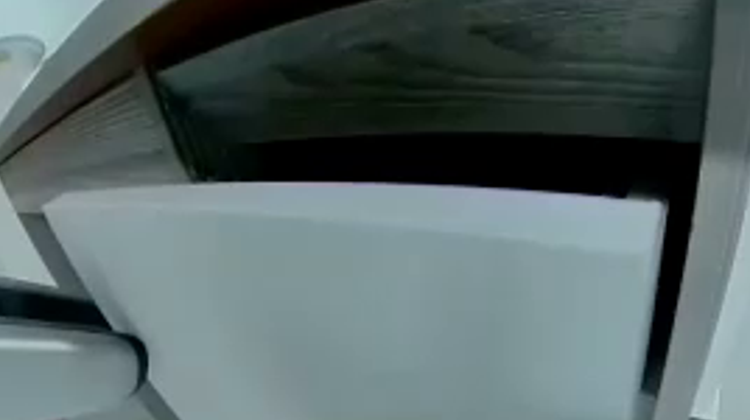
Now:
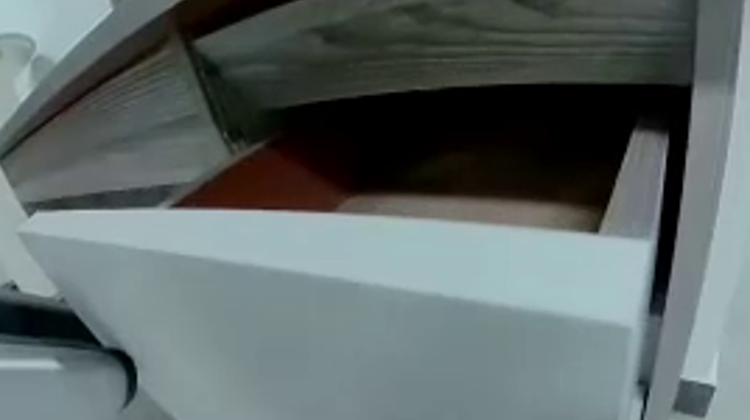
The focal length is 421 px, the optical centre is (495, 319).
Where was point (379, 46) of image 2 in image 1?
[348, 85]
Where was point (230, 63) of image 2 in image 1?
[197, 96]
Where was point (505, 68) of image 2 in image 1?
[486, 115]
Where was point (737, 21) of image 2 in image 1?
out of view
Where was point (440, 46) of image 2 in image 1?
[414, 87]
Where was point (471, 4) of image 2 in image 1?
[445, 42]
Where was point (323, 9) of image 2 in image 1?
[286, 44]
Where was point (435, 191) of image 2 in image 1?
hidden
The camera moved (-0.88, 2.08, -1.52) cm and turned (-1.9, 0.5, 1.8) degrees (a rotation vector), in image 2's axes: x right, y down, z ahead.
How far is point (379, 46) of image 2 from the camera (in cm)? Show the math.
Same point in image 1: (348, 85)
Lens distortion: too large to triangulate
Depth ≈ 13.4 cm
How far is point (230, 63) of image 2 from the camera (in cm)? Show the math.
Same point in image 1: (197, 96)
Lens distortion: too large to triangulate
Depth ≈ 15.3 cm
